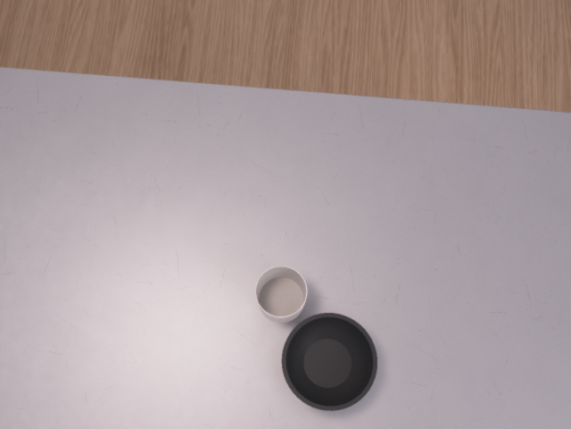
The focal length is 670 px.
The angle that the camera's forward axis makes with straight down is 17 degrees.
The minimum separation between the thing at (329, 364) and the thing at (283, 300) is 9 millimetres.
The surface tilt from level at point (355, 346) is 46 degrees.
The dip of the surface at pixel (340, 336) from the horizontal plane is 40 degrees.
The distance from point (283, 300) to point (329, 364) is 85 millimetres.
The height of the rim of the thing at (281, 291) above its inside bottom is 50 millimetres.
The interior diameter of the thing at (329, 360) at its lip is 91 millimetres.
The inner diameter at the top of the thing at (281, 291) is 52 millimetres.
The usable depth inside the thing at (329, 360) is 32 millimetres.
